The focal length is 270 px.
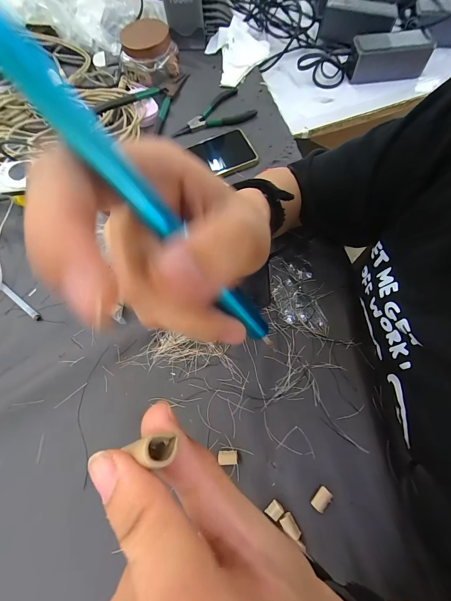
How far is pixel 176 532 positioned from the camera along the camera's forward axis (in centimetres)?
6.1

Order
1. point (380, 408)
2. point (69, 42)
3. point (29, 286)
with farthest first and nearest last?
point (69, 42) > point (29, 286) > point (380, 408)

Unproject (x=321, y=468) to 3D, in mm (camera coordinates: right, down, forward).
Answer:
(98, 172, 276)

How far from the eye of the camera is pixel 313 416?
0.29 m

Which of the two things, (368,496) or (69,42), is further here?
(69,42)

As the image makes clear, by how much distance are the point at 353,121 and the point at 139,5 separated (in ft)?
1.42

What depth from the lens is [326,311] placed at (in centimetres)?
33.0

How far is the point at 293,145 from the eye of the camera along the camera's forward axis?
0.43 meters

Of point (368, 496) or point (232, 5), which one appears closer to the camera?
point (368, 496)

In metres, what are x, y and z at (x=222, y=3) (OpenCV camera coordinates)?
(-0.006, -0.546, 0.495)

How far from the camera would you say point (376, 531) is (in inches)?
9.71

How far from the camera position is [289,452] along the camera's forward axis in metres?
0.28

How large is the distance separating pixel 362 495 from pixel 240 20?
0.76 m

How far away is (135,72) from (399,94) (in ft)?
1.58

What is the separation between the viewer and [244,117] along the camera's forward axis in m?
0.47

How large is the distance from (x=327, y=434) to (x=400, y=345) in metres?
0.12

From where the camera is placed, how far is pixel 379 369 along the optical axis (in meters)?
0.30

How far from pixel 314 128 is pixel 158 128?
10.82 inches

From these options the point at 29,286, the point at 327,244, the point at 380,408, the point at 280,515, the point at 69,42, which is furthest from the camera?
the point at 69,42

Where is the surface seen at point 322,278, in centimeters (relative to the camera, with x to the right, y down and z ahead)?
(12.4, -2.8, 34.6)

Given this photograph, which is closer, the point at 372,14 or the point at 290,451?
the point at 290,451

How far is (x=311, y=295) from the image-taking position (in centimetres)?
34.0

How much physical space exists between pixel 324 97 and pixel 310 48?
17.2 cm
